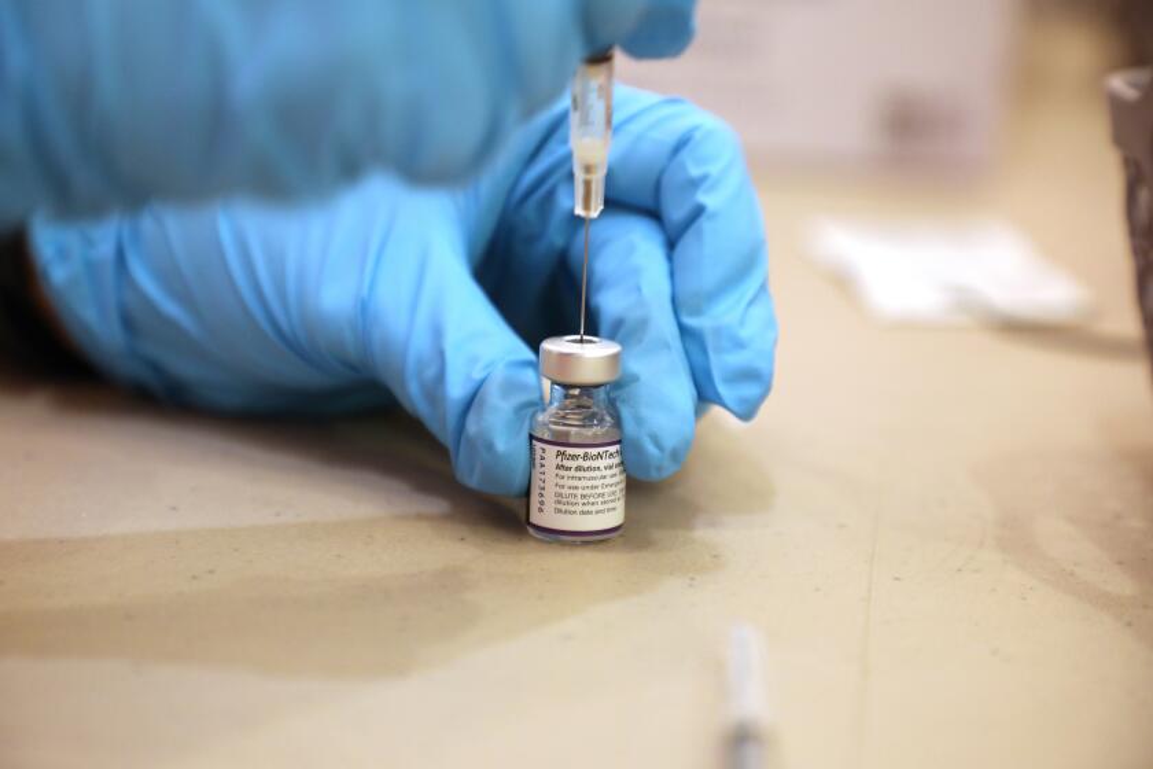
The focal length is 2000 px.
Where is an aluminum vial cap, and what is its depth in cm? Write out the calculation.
Location: (579, 360)
Opposite edges: (541, 359), (619, 361)
Span in pixels = √((619 - 541)² + (361 - 359)²) = 78 px
True span ≈ 1.3 cm
Depth = focal length × true span / span in pixels = 2000 × 1.3 / 78 = 33.3 cm
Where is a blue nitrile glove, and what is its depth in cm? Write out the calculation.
Location: (448, 291)
Opposite edges: (58, 308), (761, 280)
Span in pixels = √((761 - 58)² + (308 - 280)²) = 704 px
True span ≈ 12.9 cm
Depth = focal length × true span / span in pixels = 2000 × 12.9 / 704 = 36.6 cm
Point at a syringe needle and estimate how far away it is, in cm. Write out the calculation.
Location: (585, 278)
Opposite edges: (582, 342), (588, 217)
Span in pixels = √((588 - 582)² + (342 - 217)²) = 125 px
True span ≈ 2.1 cm
Depth = focal length × true span / span in pixels = 2000 × 2.1 / 125 = 33.6 cm
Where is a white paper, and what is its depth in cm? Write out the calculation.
Location: (946, 273)
Opposite edges: (806, 246), (1089, 298)
Span in pixels = √((1089 - 806)² + (298 - 246)²) = 288 px
True span ≈ 8.3 cm
Depth = focal length × true span / span in pixels = 2000 × 8.3 / 288 = 57.6 cm
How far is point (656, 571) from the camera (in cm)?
33.4
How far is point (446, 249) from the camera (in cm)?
36.1
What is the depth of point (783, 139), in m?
0.799
